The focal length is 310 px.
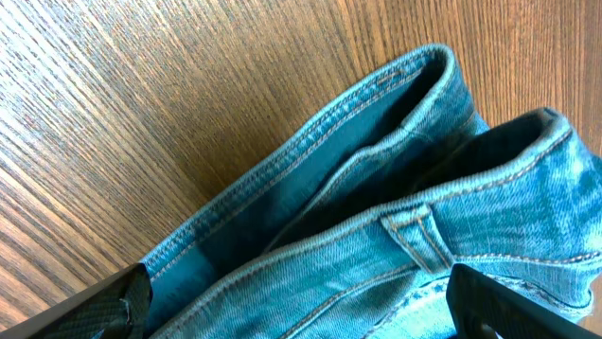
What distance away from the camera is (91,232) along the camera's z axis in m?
0.11

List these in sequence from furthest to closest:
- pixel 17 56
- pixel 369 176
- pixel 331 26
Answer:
pixel 369 176, pixel 331 26, pixel 17 56

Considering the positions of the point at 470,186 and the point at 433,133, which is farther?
the point at 433,133

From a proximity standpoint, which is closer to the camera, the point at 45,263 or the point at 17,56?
the point at 17,56

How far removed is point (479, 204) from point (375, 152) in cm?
4.4

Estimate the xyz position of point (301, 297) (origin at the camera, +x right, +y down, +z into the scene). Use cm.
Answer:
(0.0, 4.7, 11.3)

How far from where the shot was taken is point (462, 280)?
8.7 cm

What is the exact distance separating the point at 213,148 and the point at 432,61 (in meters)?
0.09

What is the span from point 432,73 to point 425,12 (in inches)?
0.92

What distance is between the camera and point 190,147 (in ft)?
0.37

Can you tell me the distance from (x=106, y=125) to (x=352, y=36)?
0.300 ft

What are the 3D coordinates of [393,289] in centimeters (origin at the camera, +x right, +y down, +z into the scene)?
(3.6, 4.7, 12.1)

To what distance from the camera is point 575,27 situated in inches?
5.86

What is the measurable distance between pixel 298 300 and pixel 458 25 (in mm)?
128

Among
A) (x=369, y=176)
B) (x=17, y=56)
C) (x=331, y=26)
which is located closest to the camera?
(x=17, y=56)

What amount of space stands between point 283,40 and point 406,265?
9.2 cm

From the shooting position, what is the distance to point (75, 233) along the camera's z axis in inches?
4.38

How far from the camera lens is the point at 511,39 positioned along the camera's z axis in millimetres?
139

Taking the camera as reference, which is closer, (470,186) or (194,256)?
(470,186)

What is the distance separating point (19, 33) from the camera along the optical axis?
0.277ft

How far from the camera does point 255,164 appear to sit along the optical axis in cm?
12.3

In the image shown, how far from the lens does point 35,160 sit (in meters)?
0.10

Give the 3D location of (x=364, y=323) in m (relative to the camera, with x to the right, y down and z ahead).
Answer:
(0.027, 0.066, 0.131)
